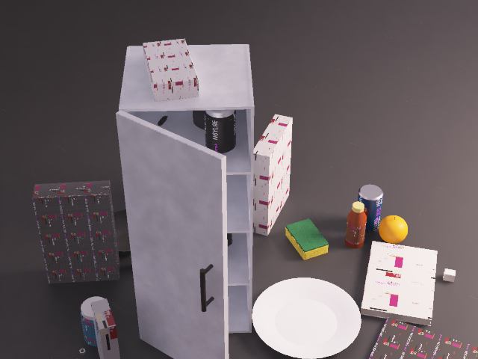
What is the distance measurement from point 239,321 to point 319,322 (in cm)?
19.4

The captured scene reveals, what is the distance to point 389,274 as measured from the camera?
2.20 m

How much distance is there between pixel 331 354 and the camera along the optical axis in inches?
78.36

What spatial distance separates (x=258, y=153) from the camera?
2.19 meters

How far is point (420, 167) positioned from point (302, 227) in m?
0.49

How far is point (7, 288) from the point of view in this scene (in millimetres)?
2194

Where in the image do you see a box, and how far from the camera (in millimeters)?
(77, 231), 2104 millimeters

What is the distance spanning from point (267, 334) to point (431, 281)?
1.479 ft

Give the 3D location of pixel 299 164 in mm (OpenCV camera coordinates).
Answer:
(183, -44, 2599)

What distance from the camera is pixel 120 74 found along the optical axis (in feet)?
9.87

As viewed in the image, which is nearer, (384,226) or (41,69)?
(384,226)

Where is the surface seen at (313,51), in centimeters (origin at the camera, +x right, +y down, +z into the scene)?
(27.0, -46.2, 312.9)

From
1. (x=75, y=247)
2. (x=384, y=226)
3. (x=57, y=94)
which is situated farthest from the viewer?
(x=57, y=94)

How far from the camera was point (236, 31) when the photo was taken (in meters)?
3.25

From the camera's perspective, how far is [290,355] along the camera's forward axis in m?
1.99

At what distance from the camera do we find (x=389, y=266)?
87.47 inches

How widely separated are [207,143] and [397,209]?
32.26 inches

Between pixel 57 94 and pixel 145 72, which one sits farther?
pixel 57 94
